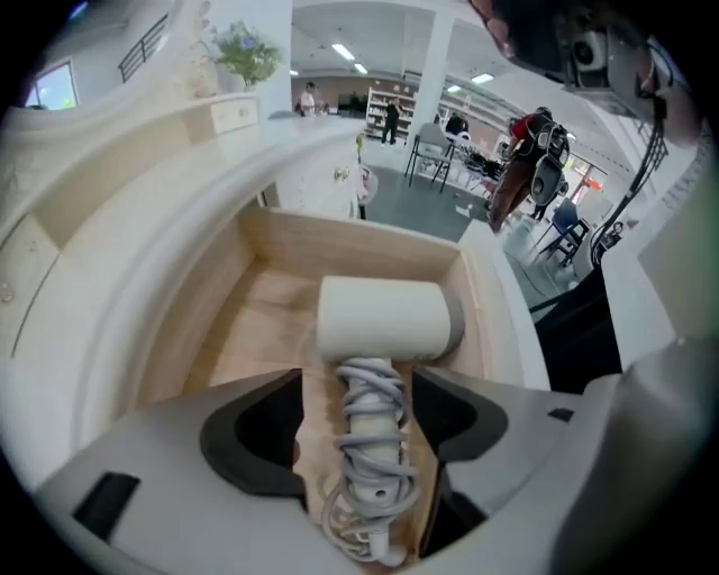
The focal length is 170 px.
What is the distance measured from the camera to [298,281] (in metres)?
0.20

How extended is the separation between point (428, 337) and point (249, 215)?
20.7cm

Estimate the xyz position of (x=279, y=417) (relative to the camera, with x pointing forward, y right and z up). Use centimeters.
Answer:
(6.0, -3.5, -5.8)

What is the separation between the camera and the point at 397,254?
0.16 metres

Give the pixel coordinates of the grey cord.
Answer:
(388, 473)

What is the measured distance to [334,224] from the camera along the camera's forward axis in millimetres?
149

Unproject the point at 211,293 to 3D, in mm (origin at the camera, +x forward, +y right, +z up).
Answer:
(147, -156, -7)

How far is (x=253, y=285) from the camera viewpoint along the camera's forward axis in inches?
7.28

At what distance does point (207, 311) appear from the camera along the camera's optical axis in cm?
14.5

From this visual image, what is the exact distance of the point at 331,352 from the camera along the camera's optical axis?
11.7 cm

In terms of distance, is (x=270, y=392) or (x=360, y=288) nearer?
(x=270, y=392)

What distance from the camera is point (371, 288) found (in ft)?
0.43

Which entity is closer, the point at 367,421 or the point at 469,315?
the point at 367,421

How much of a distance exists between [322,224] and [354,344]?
0.359ft

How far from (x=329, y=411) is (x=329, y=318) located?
0.09 m

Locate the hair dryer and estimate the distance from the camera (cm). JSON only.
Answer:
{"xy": [382, 320], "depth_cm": 11.9}

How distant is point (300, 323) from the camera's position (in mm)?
170

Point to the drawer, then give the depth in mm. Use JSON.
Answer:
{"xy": [371, 239], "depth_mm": 154}

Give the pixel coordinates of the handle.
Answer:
[362, 419]

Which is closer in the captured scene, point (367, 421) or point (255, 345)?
point (367, 421)

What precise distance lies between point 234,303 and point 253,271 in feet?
0.16
